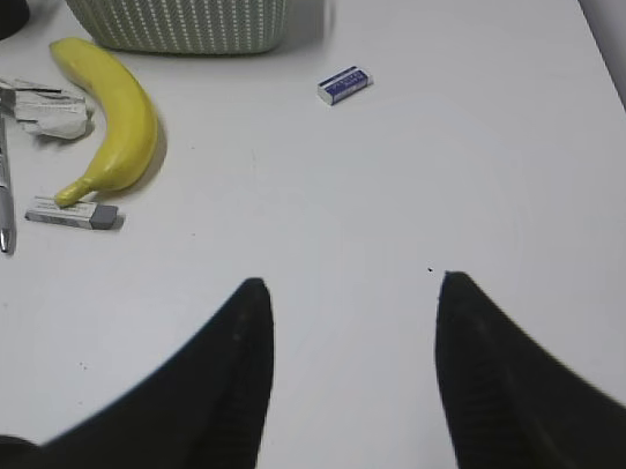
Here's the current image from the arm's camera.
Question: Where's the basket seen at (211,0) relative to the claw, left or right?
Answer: Left.

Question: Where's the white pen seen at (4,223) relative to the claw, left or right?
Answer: Left.

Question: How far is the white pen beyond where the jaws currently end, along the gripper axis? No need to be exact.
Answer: Roughly 25 cm.

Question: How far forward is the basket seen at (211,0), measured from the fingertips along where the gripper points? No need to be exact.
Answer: Roughly 39 cm.

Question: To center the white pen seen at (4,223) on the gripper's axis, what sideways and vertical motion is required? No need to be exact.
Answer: 23 cm to the left; 10 cm down.

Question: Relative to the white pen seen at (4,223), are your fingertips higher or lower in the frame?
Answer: Lower.

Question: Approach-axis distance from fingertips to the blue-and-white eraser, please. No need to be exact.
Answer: Roughly 39 cm.

